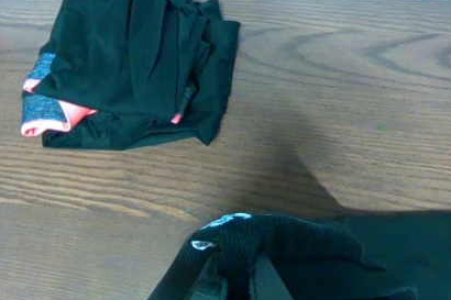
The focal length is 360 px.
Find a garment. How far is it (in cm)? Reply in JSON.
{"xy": [141, 44], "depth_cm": 39.1}
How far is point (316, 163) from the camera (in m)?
0.43
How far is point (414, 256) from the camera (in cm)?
37.1
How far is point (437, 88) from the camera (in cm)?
46.0
